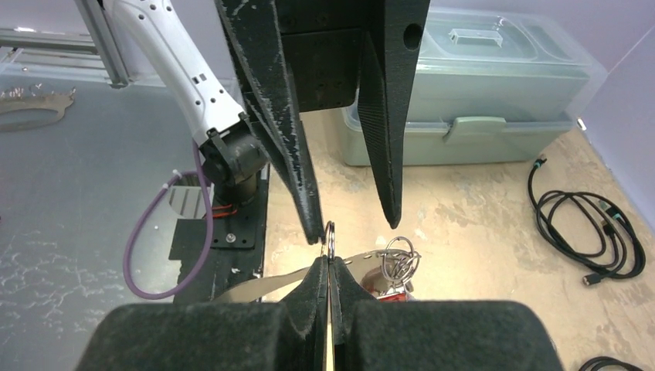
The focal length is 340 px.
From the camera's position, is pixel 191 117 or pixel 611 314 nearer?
pixel 191 117

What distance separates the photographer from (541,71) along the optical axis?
0.510 metres

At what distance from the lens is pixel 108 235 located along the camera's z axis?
1.554 ft

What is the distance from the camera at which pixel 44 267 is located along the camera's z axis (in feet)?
1.428

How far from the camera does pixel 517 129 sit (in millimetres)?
568

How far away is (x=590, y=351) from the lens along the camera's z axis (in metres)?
0.472

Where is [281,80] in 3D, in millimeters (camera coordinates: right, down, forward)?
(-20, -41, 127)

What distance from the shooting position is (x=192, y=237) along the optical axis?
487 millimetres

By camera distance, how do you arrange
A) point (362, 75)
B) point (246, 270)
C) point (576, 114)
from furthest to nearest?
point (576, 114)
point (246, 270)
point (362, 75)

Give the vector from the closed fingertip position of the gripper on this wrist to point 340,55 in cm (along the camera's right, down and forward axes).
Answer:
(0.5, -9.1, 1.3)

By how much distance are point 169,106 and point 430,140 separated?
0.488 m

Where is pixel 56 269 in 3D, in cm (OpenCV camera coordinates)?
(-36.5, 10.5, 43.7)

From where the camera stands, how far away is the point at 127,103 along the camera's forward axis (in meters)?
0.629

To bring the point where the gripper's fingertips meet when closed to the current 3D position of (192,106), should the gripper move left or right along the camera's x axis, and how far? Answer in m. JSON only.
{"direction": "left", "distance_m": 0.170}

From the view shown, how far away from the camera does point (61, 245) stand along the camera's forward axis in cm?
45.6

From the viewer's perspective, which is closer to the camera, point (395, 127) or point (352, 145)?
point (395, 127)

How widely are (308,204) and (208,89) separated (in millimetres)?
336

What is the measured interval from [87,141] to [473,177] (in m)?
0.694

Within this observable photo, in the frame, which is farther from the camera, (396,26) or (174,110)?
(174,110)

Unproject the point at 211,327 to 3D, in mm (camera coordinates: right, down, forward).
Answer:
(-12, 13, 32)

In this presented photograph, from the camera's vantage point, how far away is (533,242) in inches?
22.47

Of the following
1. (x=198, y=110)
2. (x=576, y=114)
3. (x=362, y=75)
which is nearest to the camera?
(x=362, y=75)

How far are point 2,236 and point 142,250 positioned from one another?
0.184 meters

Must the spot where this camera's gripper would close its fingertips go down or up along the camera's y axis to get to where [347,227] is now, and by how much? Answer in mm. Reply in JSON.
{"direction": "down", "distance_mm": 34}

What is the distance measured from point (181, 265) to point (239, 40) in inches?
16.42

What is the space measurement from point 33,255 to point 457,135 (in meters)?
0.636

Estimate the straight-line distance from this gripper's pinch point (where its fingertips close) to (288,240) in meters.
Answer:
0.374
